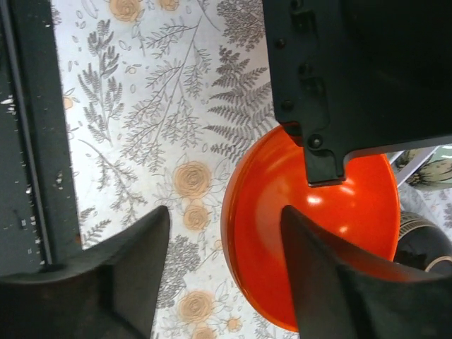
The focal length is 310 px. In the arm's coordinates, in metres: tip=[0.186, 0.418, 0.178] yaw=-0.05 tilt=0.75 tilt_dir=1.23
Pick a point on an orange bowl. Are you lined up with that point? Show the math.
Orange bowl: at (353, 207)
Spot straight below the gripper: (224, 210)
Error right in the image ≈ 0.088 m
Error up in the image ≈ -0.011 m
Image right, in the arm's axes = (cos(yaw), sin(yaw)) = (cos(-0.05), sin(-0.05)) = (0.999, -0.050)
Image up, in the arm's axes = (-sin(yaw), cos(yaw)) = (0.050, 0.999)
Move = error right × image right + error up × image up = 0.088 × (0.999, -0.050) + (-0.011) × (0.050, 0.999) = (0.087, -0.015) m
New position = tip + move = (0.186, 0.418) + (0.087, -0.015) = (0.273, 0.403) m
Distance to move = √(0.087² + (-0.015)²) = 0.088 m
Lined up (within 0.02 m)? 0.088 ≥ 0.02, so no
